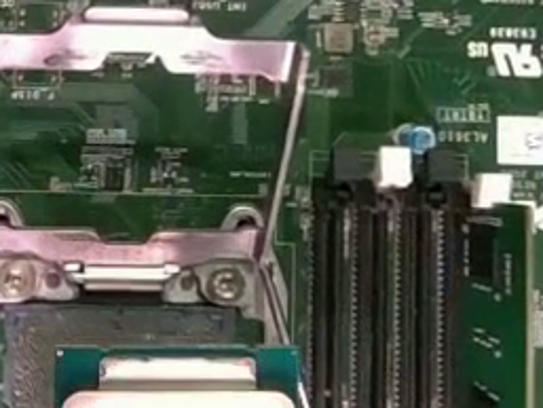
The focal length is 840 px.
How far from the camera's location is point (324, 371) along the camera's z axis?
19.9 cm

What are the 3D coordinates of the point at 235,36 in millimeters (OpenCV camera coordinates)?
(-8, -39, 194)

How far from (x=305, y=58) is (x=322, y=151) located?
0.022m

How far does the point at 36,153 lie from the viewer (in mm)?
186

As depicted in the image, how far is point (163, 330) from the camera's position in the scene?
7.45 inches

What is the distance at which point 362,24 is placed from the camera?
0.200 m

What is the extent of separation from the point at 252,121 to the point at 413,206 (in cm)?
4.0

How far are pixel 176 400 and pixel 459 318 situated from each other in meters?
0.076

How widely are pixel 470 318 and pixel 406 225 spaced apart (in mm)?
24

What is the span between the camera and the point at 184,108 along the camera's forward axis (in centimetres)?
19.2

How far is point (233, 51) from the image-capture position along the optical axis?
0.636 feet

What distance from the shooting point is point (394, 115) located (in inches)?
7.97

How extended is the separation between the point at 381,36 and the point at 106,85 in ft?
0.214

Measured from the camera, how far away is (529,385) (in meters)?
0.176

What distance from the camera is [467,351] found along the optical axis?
0.197 m

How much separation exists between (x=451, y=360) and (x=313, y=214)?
0.145ft

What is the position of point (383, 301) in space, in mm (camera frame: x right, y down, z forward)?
(24, 21, 200)

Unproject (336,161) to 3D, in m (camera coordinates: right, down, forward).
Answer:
(0.013, -0.009, 0.183)
